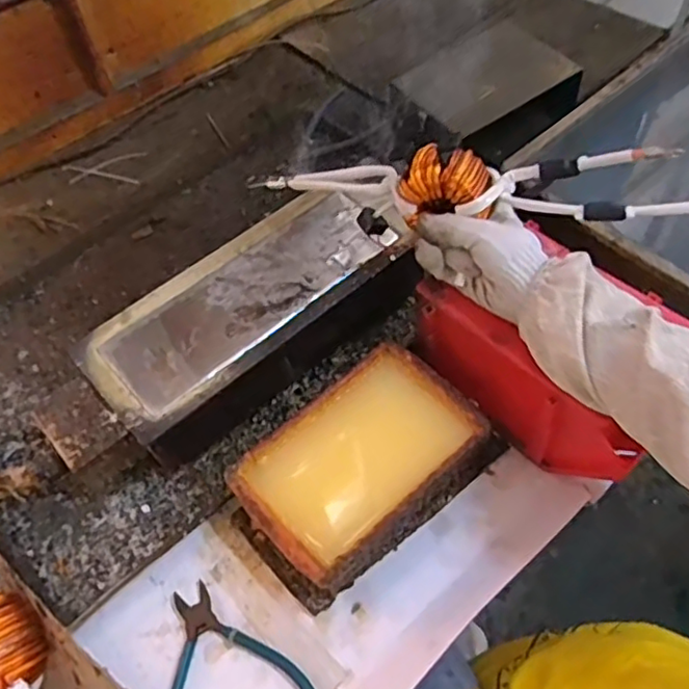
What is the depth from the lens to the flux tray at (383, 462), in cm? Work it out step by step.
Opposite edges: (260, 555), (453, 388)
True size across the line of sight ≈ 22.8 cm
Size in the image = sqrt((453 - 260)^2 + (555 - 388)^2) = 255 px
Focal length ≈ 650 px
Distance = focal length * true size / size in the image = 650 * 22.8 / 255 = 58.1 cm
